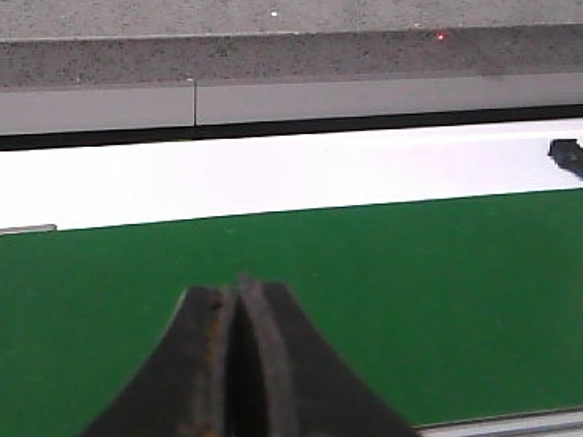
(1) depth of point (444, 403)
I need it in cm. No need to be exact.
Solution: About 36 cm from the camera.
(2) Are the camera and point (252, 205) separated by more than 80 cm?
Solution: no
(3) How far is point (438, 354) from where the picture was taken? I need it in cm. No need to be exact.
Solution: 38 cm from the camera.
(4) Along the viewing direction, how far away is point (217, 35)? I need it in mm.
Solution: 566 mm, roughly.
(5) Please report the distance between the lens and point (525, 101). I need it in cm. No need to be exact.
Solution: 68 cm or so.
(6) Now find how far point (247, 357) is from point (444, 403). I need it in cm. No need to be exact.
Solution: 26 cm
